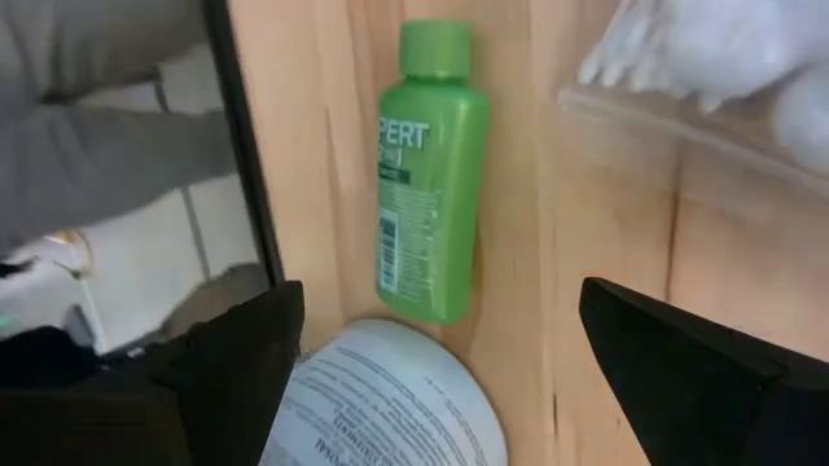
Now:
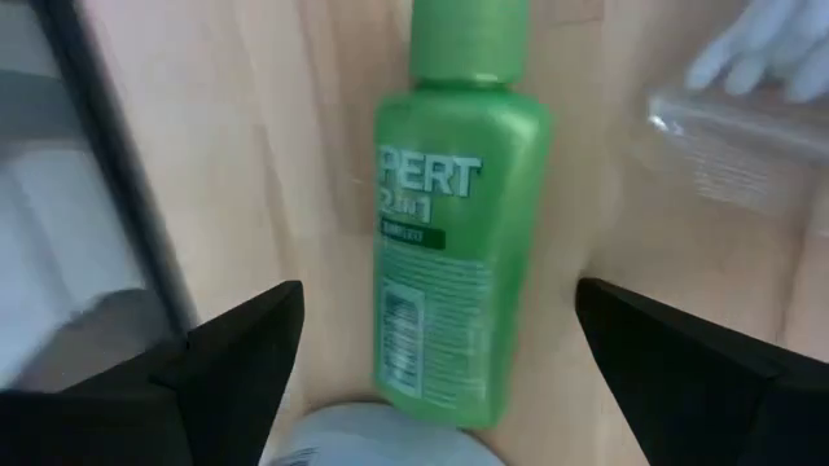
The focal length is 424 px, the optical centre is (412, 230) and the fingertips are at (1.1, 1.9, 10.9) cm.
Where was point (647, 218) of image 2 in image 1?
[568, 182]
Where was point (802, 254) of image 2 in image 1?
[678, 213]
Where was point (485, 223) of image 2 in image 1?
[435, 169]
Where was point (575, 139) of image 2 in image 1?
[517, 121]
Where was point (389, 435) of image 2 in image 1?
[392, 341]
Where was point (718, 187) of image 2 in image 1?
[601, 154]
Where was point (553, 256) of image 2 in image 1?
[509, 210]
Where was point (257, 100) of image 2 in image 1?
[326, 92]
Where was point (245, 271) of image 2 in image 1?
[312, 213]
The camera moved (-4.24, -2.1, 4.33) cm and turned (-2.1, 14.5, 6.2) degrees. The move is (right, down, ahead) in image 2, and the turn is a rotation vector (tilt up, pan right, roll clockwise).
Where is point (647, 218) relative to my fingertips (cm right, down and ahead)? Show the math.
In image 1: (568, 182)
Lens distortion: small
Corrected for the turn = (568, 182) rotated by (2.1, -14.5, -6.2) degrees = (449, 159)
Disparity in x = 449 - 647 = -198 px
Pixels from centre = 449 - 412 = 37 px
Depth = (focal length × move right - pixels from centre × move ahead) / disparity = (424 × (-4.24) - 37 × 4.33) / (-198) = (-1797.76 - 160.21) / (-198) = -1957.97 / (-198) = 9.9 cm
Right of the camera = (x - centre x) × depth / focal length = (647 - 412) × 9.9 / 424 = 5.5 cm
Down from the camera = (y - centre y) × depth / focal length = (218 - 230) × 9.9 / 424 = -0.3 cm
From the fingertips = (right, down, depth) - fingertips = (5.5, -0.3, 9.9) - (1.1, 1.9, 10.9) = (4.4, -2.2, -1.0) cm
Between the fingers? no
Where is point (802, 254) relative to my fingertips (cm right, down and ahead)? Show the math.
In image 1: (678, 213)
Lens distortion: small
Corrected for the turn = (678, 213) rotated by (2.1, -14.5, -6.2) degrees = (544, 180)
Disparity in x = 544 - 802 = -258 px
Pixels from centre = 544 - 412 = 132 px
Depth = (focal length × move right - pixels from centre × move ahead) / disparity = (424 × (-4.24) - 132 × 4.33) / (-258) = (-1797.76 - 571.56) / (-258) = -2369.32 / (-258) = 9.2 cm
Right of the camera = (x - centre x) × depth / focal length = (802 - 412) × 9.2 / 424 = 8.5 cm
Down from the camera = (y - centre y) × depth / focal length = (254 - 230) × 9.2 / 424 = 0.5 cm
From the fingertips = (right, down, depth) - fingertips = (8.5, 0.5, 9.2) - (1.1, 1.9, 10.9) = (7.4, -1.4, -1.7) cm
Between the fingers? no
